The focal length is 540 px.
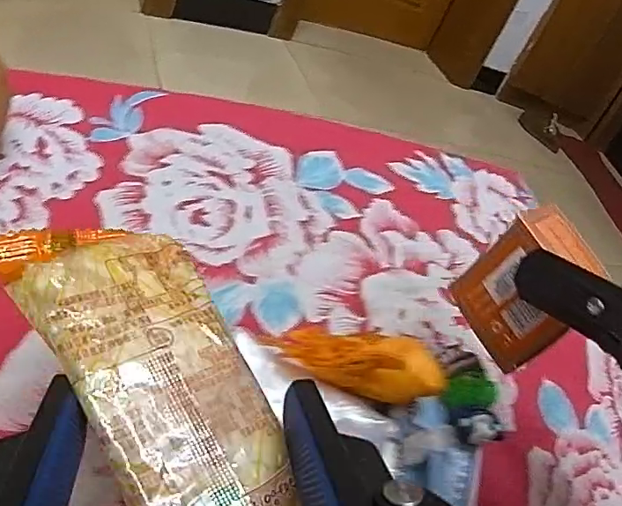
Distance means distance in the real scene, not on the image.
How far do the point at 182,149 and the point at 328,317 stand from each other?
0.430ft

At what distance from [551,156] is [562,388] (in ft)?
7.065

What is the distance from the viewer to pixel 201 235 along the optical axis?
0.873ft

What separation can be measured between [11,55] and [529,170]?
180.6cm

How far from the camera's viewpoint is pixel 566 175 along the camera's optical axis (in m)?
2.125

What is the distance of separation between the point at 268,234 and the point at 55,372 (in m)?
0.136

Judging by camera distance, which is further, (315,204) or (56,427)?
(315,204)

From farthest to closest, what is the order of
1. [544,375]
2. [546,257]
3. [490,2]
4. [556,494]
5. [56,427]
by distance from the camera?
[490,2]
[544,375]
[556,494]
[546,257]
[56,427]

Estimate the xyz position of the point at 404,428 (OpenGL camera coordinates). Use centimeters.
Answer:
(3.9, -6.7, -20.2)

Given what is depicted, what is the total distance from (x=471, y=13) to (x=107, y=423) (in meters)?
2.411

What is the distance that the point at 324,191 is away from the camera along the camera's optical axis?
33.4 centimetres

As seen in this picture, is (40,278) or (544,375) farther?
(544,375)

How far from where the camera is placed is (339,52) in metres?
1.946

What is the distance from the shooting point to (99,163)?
0.272 m

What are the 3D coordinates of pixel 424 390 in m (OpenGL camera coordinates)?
(0.045, -0.052, -0.202)

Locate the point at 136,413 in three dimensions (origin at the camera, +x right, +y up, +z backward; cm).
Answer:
(-3.4, -3.3, -10.2)

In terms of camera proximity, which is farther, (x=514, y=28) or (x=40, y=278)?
(x=514, y=28)

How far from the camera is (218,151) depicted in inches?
12.53

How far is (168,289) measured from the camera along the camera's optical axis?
12.5 centimetres

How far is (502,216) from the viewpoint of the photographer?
1.360ft

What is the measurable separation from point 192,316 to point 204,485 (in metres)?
0.040

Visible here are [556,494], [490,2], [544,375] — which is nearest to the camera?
[556,494]

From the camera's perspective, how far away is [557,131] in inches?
90.40
